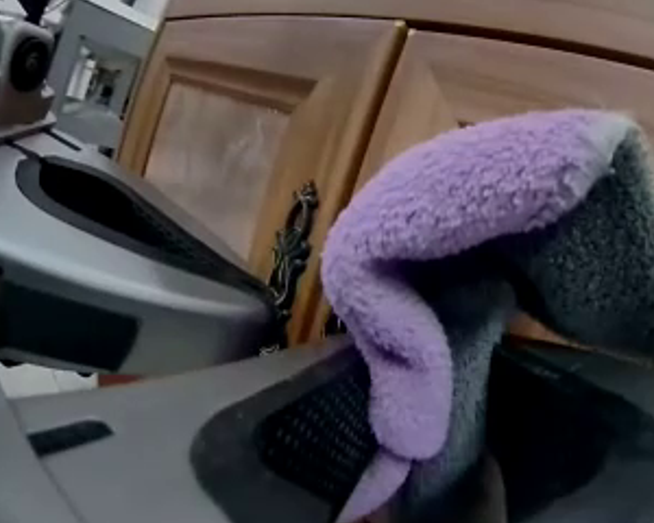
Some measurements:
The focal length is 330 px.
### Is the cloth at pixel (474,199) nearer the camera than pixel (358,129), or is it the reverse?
The cloth at pixel (474,199)

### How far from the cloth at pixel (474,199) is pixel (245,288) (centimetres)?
8.1 cm

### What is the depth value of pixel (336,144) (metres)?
0.134 m

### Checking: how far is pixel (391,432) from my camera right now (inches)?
3.3 in

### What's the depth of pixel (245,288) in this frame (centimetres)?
11.0 cm

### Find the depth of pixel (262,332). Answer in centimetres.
10.9 cm

